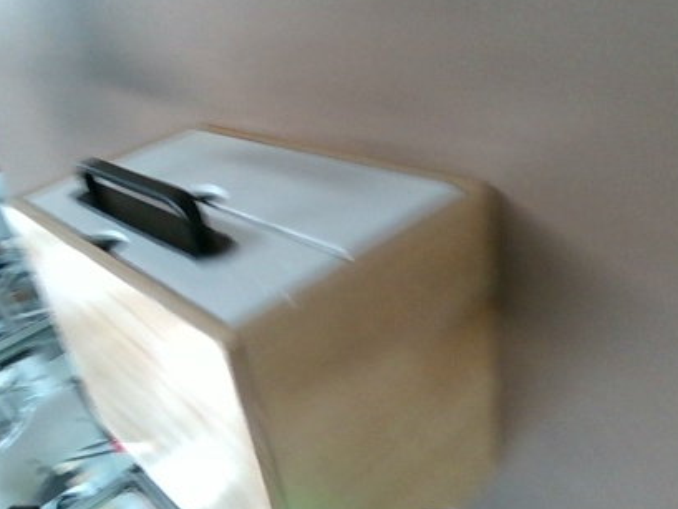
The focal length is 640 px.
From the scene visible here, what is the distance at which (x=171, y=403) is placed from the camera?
40.3 centimetres

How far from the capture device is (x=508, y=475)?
51.8 centimetres

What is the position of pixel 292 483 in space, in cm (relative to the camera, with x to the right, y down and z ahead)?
(-2.6, 12.9, 35.5)

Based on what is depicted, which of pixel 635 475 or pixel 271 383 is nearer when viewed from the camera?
pixel 271 383

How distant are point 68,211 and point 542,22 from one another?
35.8 centimetres

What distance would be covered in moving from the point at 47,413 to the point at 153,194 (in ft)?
2.32

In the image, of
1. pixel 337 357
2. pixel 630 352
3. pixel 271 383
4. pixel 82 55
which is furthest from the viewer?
pixel 82 55

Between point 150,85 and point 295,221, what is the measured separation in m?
0.38

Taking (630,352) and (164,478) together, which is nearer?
(630,352)

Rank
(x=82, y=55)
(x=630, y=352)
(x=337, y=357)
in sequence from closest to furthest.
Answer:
(x=337, y=357) < (x=630, y=352) < (x=82, y=55)

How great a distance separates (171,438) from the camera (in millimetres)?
446

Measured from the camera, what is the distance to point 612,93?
32.6 cm

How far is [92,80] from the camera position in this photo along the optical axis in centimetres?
79.6

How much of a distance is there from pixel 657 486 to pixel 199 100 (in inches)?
19.48

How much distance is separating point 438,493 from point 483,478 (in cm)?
6.0

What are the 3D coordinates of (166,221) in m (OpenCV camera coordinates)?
(-0.108, -0.021, 0.396)

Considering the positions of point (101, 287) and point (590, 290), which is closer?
point (590, 290)

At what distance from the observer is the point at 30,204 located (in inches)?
20.56

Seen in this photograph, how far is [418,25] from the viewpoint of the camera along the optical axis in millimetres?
393

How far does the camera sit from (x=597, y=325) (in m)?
0.39

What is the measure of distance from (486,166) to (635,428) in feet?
0.61

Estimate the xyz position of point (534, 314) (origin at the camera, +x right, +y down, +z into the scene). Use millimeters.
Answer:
(125, 39, 425)

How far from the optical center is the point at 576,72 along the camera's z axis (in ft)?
1.10
